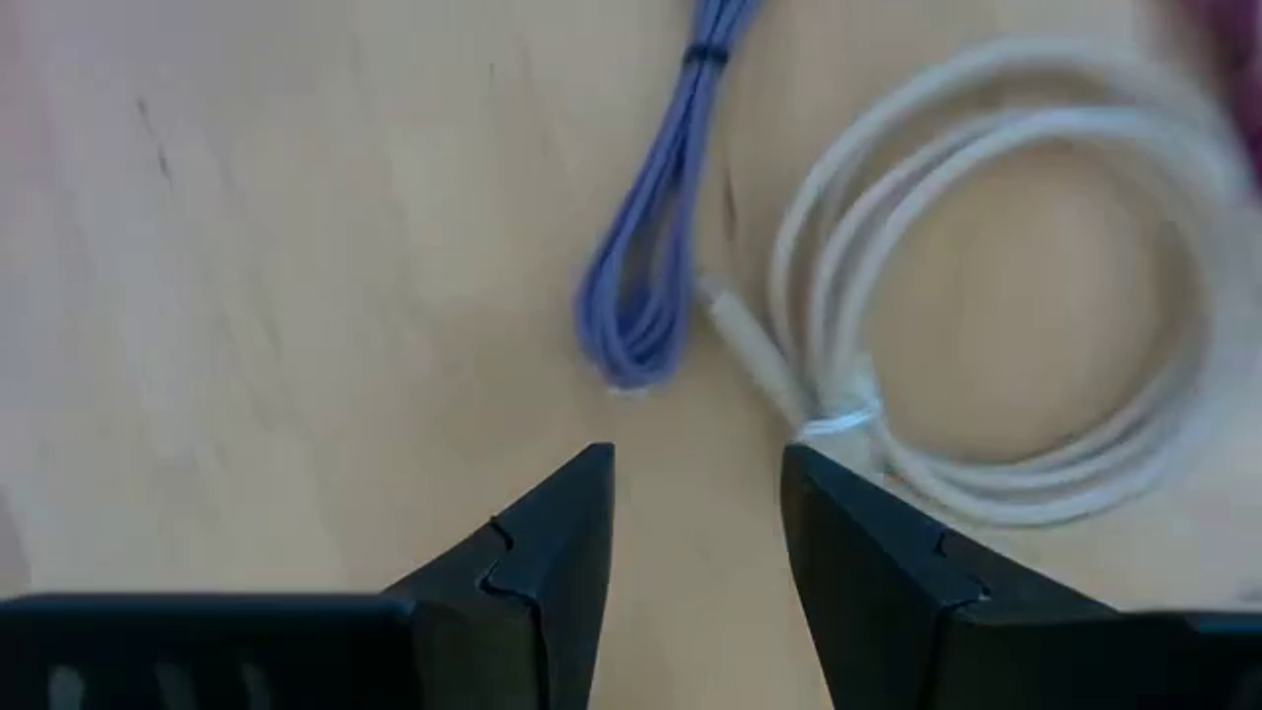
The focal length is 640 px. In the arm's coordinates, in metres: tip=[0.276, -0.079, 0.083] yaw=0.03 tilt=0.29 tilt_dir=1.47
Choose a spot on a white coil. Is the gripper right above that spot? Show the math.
White coil: pixel (986, 296)
Going straight down, the gripper lands at: (659, 404)
Offset right in the picture ≈ 0.105 m
Offset up in the picture ≈ 0.034 m
Picture right, in the arm's axes = (cos(yaw), sin(yaw)) = (cos(0.03), sin(0.03)) = (1.000, 0.030)
Picture up, in the arm's axes = (-sin(yaw), cos(yaw)) = (-0.030, 1.000)
Move = offset right · picture right + offset up · picture up = 0.105 · (1.000, 0.030) + 0.034 · (-0.030, 1.000) = (0.104, 0.037) m
Goal = tip + move = (0.276, -0.079) + (0.104, 0.037) = (0.380, -0.042) m
Length of the move = √(0.104² + 0.037²) = 0.110 m
Lined up (within 0.02 m)? 0.110 ≥ 0.02, so no
